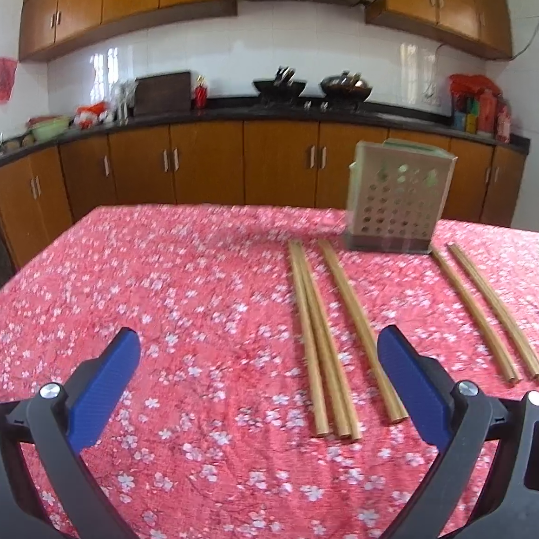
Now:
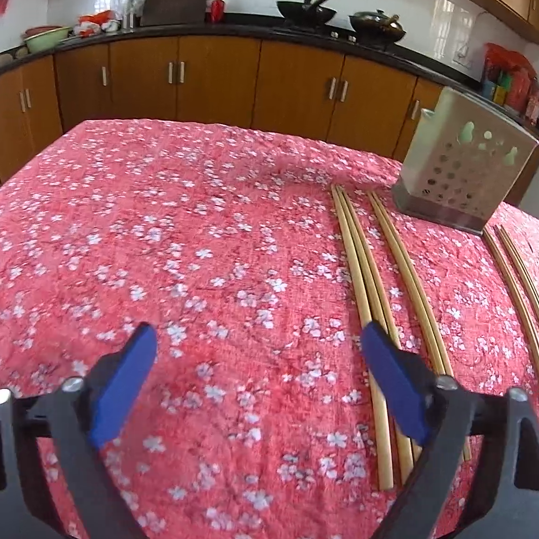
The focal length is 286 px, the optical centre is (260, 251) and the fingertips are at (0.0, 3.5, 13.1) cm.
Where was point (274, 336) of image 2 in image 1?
[237, 337]
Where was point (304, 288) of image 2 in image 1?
[260, 308]
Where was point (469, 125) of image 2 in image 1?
[385, 165]
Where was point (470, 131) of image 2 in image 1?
[387, 170]
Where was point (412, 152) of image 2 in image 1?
[351, 200]
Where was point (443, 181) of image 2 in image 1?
[376, 217]
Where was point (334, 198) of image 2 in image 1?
[290, 249]
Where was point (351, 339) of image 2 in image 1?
[294, 336]
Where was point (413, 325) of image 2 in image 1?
[348, 325]
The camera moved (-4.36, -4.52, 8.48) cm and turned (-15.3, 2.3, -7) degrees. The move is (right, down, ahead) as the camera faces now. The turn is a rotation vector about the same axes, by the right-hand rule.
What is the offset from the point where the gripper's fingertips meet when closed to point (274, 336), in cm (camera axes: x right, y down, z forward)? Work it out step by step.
Match in image 1: (237, 337)
Lens distortion: small
Corrected for the turn = (237, 337) rotated by (15.3, -2.3, 7) degrees = (221, 255)
Shift in y = 255 - 336 = -81 px
Pixels from centre = 255 - 251 = 4 px
Depth = (focal length × move down - pixels from centre × move ahead) / shift = (286 × (-4.52) - 4 × 8.48) / (-81) = (-1292.72 - 33.92) / (-81) = -1326.64 / (-81) = 16.4 cm
Right of the camera ≈ 0.8 cm
Down from the camera ≈ 5.0 cm
From the fingertips = (right, down, depth) - fingertips = (0.8, 5.0, 16.4) - (0.0, 3.5, 13.1) = (0.8, 1.5, 3.3) cm
Between the fingers? no
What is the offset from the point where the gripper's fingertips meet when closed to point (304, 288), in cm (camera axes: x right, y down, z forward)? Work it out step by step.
Match in image 1: (260, 308)
Lens distortion: small
Corrected for the turn = (260, 308) rotated by (15.3, -2.3, 7) degrees = (246, 230)
Shift in x = 246 - 304 = -58 px
Pixels from centre = 246 - 260 = -14 px
Depth = (focal length × move right - pixels from centre × move ahead) / shift = (286 × (-4.36) - (-14) × 8.48) / (-58) = (-1246.96 - (-118.72)) / (-58) = -1128.24 / (-58) = 19.5 cm
Right of the camera = (x - centre x) × depth / focal length = (304 - 260) × 19.5 / 286 = 3.0 cm
Down from the camera = (y - centre y) × depth / focal length = (288 - 251) × 19.5 / 286 = 2.5 cm
From the fingertips = (right, down, depth) - fingertips = (3.0, 2.5, 19.5) - (0.0, 3.5, 13.1) = (3.0, -1.0, 6.4) cm
Between the fingers? no
